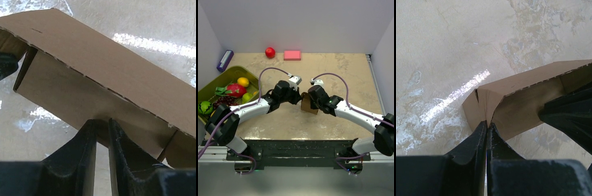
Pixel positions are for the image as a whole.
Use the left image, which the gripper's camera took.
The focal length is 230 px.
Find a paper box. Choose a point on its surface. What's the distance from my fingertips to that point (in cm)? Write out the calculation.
Where the fingertips would meet: pixel (101, 124), depth ~ 14.9 cm
Paper box: pixel (105, 64), depth ~ 12.2 cm
Forward = object depth - fingertip depth = 12.2 - 14.9 = -2.7 cm
Right of the fingertips ~ 0.2 cm
Down from the fingertips ~ -3.5 cm
Straight-line distance = sqrt(forward**2 + right**2 + down**2) = sqrt((-2.7)**2 + 0.2**2 + (-3.5)**2) = 4.4 cm
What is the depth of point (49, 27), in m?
0.131
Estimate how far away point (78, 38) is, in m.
0.135
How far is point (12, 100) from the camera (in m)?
0.261
